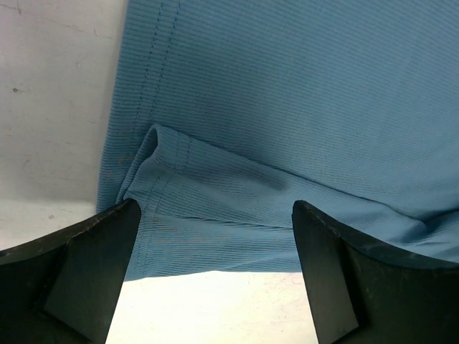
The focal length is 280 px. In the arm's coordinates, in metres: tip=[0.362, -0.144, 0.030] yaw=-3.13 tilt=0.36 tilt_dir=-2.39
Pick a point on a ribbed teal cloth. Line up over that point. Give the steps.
Ribbed teal cloth: pixel (254, 107)
Going straight down, the gripper lands at: (211, 198)
Gap right in the image ≈ 0.023 m
Gap up in the image ≈ 0.048 m
Image right, in the arm's axes = (cos(yaw), sin(yaw)) = (cos(-3.13), sin(-3.13)) = (-1.000, -0.012)
Image up, in the arm's axes = (-sin(yaw), cos(yaw)) = (0.012, -1.000)
Move = gap right × image right + gap up × image up = 0.023 × (-1.000, -0.012) + 0.048 × (0.012, -1.000) = (-0.022, -0.048) m
Target = tip + move = (0.362, -0.144) + (-0.022, -0.048) = (0.340, -0.192) m
Distance to move = √((-0.022)² + (-0.048)²) = 0.053 m
Lined up before the move (within 0.02 m)? 0.053 ≥ 0.02, so no
